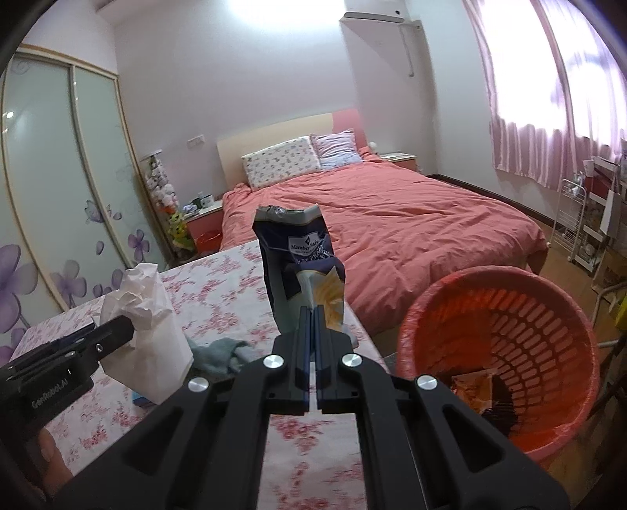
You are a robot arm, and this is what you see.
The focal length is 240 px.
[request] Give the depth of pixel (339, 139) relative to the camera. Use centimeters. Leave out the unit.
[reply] 219.1
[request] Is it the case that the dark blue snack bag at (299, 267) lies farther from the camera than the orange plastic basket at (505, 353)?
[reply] no
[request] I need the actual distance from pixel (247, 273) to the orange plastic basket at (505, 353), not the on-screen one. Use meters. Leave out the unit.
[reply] 0.486
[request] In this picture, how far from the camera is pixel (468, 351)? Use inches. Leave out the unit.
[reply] 13.5
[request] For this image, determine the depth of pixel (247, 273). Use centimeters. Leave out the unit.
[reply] 40.1
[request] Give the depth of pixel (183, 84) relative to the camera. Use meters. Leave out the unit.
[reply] 1.674
